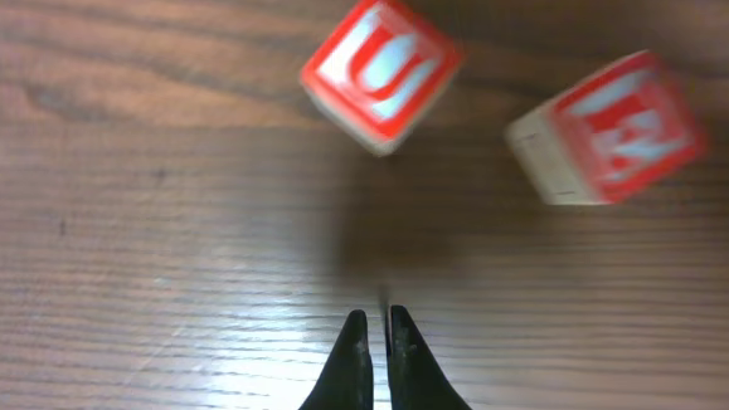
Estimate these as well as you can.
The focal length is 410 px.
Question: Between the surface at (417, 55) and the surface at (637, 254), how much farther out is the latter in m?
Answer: 0.028

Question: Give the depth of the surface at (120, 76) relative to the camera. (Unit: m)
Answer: 0.137

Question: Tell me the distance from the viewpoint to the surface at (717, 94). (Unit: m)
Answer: 0.131

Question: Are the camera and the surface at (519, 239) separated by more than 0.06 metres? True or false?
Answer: True

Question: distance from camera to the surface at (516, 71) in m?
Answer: 0.133

